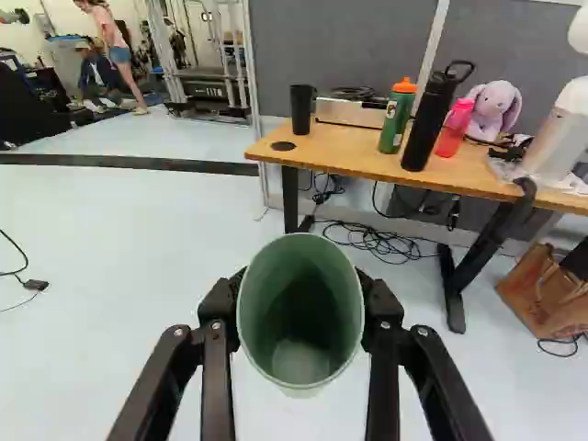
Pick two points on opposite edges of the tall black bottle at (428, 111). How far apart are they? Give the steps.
True span: about 7.2 cm
Edge pixels: (418, 106), (444, 119)
Apparent span = sqrt((444 - 418)^2 + (119 - 106)^2) = 29 px
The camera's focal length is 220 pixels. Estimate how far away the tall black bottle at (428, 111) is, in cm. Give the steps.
Depth = focal length * true span / apparent span = 220 * 7.2 / 29 = 54.6 cm
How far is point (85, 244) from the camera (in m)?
1.375
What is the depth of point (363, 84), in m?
1.056
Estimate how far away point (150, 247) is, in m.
1.369
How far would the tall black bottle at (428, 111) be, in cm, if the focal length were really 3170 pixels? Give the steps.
Depth = focal length * true span / apparent span = 3170 * 7.2 / 29 = 787.0 cm
